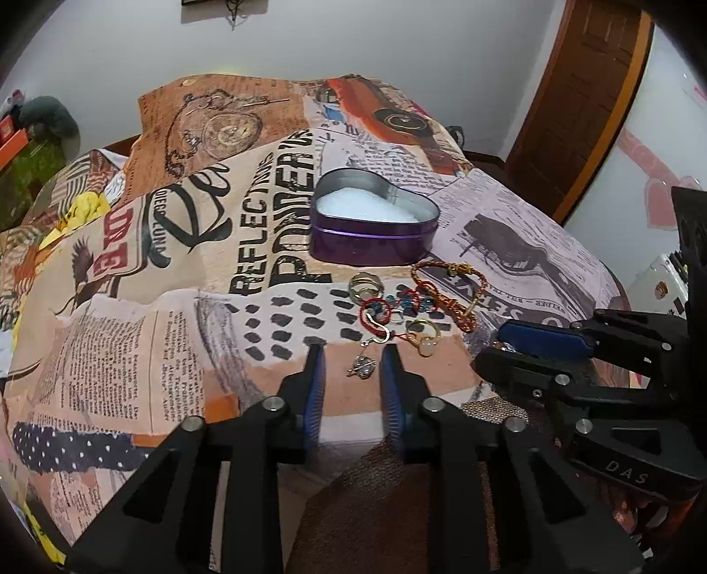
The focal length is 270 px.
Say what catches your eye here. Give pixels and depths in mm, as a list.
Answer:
- small charm [361, 367]: 127 mm

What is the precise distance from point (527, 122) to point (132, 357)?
7.807ft

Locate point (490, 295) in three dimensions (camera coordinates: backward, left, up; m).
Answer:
(-0.182, -0.100, -0.008)

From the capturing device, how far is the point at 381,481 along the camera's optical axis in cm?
8.0

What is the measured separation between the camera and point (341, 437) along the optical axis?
0.307 ft

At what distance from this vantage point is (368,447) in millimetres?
91

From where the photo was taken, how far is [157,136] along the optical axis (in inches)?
15.53

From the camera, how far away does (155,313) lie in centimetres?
13.6

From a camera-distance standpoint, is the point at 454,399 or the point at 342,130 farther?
the point at 342,130

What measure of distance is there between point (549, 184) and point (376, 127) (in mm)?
1671

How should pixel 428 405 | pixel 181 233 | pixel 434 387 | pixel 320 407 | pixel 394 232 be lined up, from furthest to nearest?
pixel 181 233 → pixel 394 232 → pixel 434 387 → pixel 320 407 → pixel 428 405

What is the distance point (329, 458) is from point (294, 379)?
3.4cm

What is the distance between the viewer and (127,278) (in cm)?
15.8

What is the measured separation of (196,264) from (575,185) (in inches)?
53.19

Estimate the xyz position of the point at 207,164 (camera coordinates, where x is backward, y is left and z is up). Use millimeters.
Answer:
(-415, 271, 224)

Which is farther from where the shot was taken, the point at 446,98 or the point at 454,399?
the point at 446,98

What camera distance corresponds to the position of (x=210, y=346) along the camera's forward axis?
123mm

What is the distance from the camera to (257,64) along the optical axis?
0.935m
